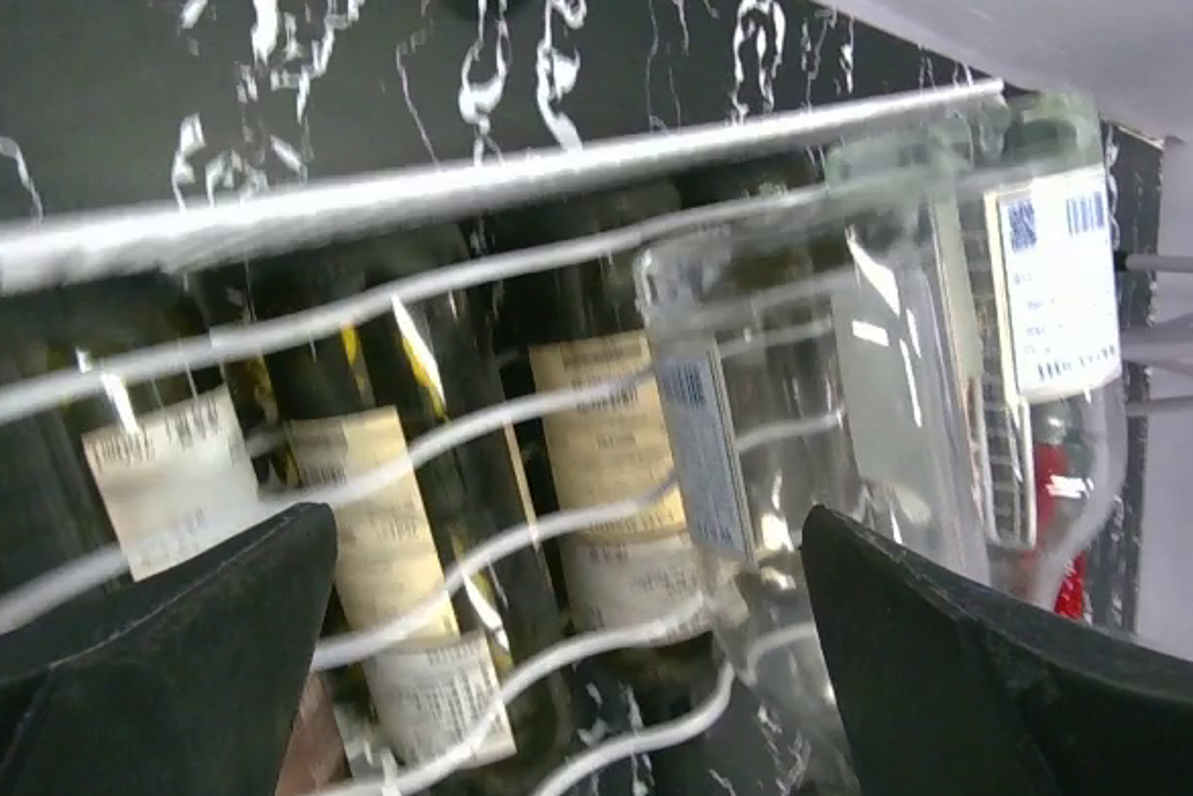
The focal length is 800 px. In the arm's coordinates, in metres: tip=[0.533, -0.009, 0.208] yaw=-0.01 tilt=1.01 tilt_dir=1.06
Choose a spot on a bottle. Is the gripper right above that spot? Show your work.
Bottle: at (369, 387)
Going straight down, the gripper lands at: (335, 472)
Error right in the picture ≈ 0.008 m
Error up in the picture ≈ 0.027 m
Picture right, in the arm's axes = (cos(yaw), sin(yaw)) = (cos(-0.01), sin(-0.01)) = (1.000, -0.010)
Picture up, in the arm's axes = (-sin(yaw), cos(yaw)) = (0.010, 1.000)
Move = error right × picture right + error up × picture up = 0.008 × (1.000, -0.010) + 0.027 × (0.010, 1.000) = (0.008, 0.027) m
Target = tip + move = (0.533, -0.009) + (0.008, 0.027) = (0.541, 0.018) m
Distance to move = √(0.008² + 0.027²) = 0.028 m
Lined up (within 0.02 m)? 0.028 ≥ 0.02, so no
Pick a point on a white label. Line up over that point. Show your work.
White label: at (174, 471)
Going straight down, the gripper lands at: (335, 472)
Error right in the picture ≈ -0.049 m
Error up in the picture ≈ 0.005 m
Picture right, in the arm's axes = (cos(yaw), sin(yaw)) = (cos(-0.01), sin(-0.01)) = (1.000, -0.010)
Picture up, in the arm's axes = (-sin(yaw), cos(yaw)) = (0.010, 1.000)
Move = error right × picture right + error up × picture up = -0.049 × (1.000, -0.010) + 0.005 × (0.010, 1.000) = (-0.049, 0.005) m
Target = tip + move = (0.533, -0.009) + (-0.049, 0.005) = (0.484, -0.004) m
Distance to move = √((-0.049)² + 0.005²) = 0.049 m
Already lined up (within 0.02 m)? 0.049 ≥ 0.02, so no
